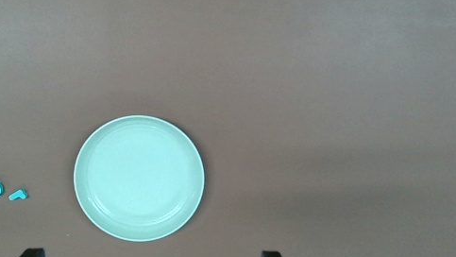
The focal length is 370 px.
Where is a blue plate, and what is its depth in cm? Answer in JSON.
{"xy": [139, 167], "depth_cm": 57.2}
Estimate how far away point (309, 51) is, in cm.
55.4
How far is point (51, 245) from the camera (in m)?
0.59
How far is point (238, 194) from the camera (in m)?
0.58
